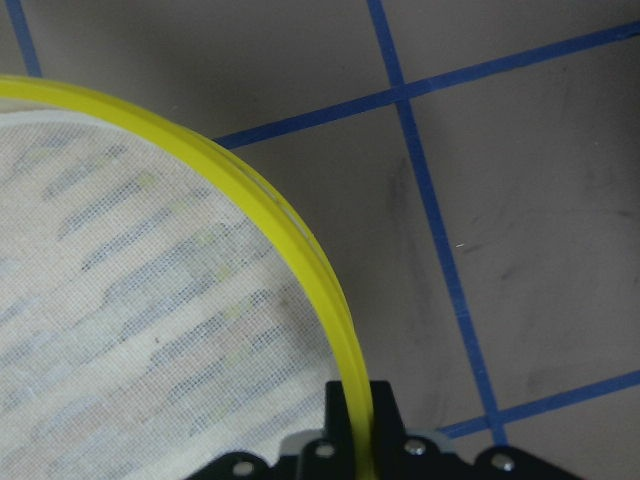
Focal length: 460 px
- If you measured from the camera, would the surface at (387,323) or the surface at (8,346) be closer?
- The surface at (8,346).
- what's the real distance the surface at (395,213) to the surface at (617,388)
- 20.0 centimetres.
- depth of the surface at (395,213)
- 32.2 centimetres.
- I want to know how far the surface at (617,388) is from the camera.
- 32.4 centimetres.
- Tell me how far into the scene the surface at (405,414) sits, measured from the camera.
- 32.3 centimetres.
